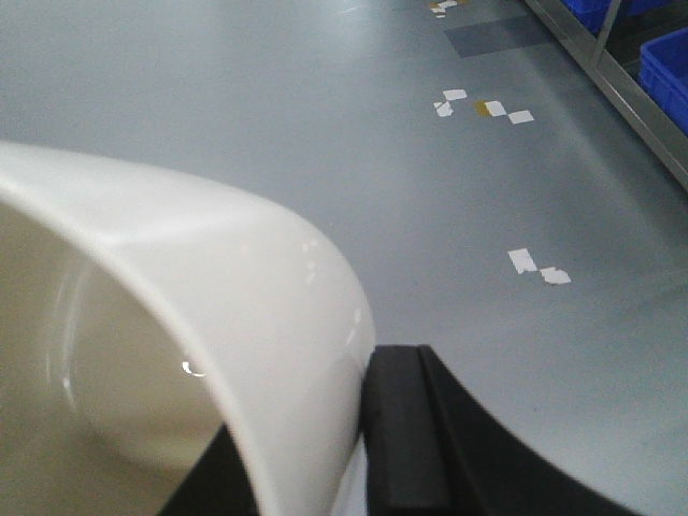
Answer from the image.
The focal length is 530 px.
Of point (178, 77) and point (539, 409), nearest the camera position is point (539, 409).
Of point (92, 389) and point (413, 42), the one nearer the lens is point (92, 389).
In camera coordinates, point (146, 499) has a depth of 6.3 inches.
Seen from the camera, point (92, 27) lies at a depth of 79.2 inches.
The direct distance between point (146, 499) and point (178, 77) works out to 70.8 inches.
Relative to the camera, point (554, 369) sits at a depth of 42.6 inches.
